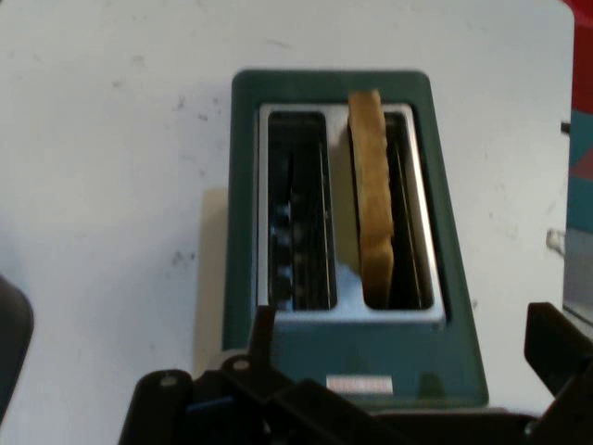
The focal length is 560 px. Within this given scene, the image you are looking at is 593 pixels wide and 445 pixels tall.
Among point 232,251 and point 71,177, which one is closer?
point 232,251

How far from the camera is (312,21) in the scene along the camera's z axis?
1.995ft

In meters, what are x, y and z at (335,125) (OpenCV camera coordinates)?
(0.023, -0.058, 0.336)

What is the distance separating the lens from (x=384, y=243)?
274 millimetres

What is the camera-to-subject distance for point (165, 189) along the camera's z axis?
0.50 metres

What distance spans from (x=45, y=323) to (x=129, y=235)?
0.305 feet

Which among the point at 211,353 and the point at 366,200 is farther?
the point at 211,353

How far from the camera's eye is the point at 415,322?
276 mm

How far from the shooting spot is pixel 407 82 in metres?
0.35

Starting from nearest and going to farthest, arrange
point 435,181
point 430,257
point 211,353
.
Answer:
point 430,257 → point 435,181 → point 211,353

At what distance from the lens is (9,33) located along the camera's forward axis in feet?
1.89

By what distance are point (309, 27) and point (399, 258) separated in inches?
14.14

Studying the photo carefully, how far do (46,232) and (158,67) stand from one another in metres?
0.20

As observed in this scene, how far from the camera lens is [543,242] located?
0.49m

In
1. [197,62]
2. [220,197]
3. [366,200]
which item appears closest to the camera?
[366,200]

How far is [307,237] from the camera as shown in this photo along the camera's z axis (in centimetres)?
40.3

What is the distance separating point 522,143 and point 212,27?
0.34m

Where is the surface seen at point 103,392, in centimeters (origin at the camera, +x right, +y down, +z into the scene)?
(-14.1, 12.4, 41.0)

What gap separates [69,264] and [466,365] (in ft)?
1.07

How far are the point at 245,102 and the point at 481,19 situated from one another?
0.39 metres

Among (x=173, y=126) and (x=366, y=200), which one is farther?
(x=173, y=126)

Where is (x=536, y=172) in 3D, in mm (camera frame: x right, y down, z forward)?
(222, -46, 525)

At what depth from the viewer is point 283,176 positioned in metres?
0.40
